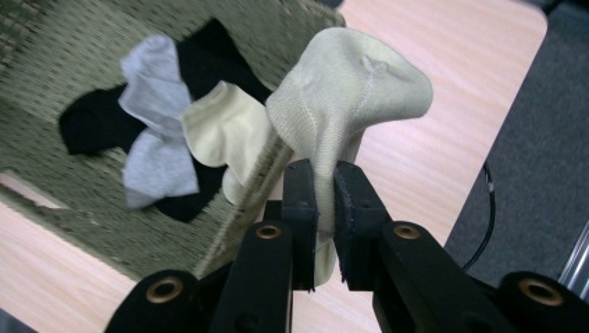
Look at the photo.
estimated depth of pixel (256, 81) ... 35.0 cm
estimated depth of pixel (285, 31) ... 29.7 cm
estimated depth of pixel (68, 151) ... 34.2 cm
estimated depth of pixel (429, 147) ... 33.9 cm
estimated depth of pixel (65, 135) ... 35.1 cm
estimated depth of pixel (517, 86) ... 33.9 cm
